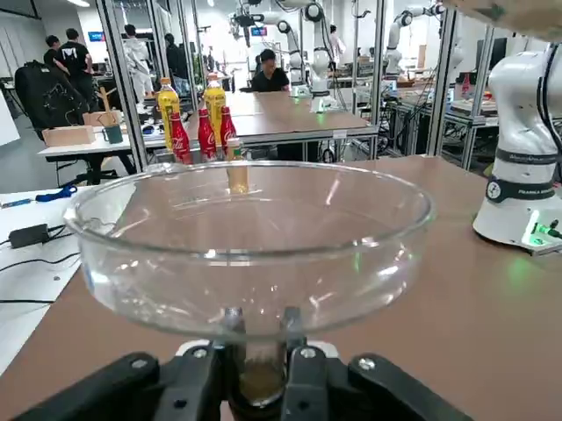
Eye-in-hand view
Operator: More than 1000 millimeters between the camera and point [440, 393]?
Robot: no
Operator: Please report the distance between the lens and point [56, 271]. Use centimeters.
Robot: 76.2 centimeters.
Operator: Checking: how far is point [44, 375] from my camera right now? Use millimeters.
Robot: Point [44, 375] sits about 506 millimeters away.
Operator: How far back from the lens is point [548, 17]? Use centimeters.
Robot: It's 28.8 centimeters away.
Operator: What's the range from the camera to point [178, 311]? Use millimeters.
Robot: 94 millimeters.
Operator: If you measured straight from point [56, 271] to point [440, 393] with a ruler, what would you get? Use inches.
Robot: 31.2 inches or so.
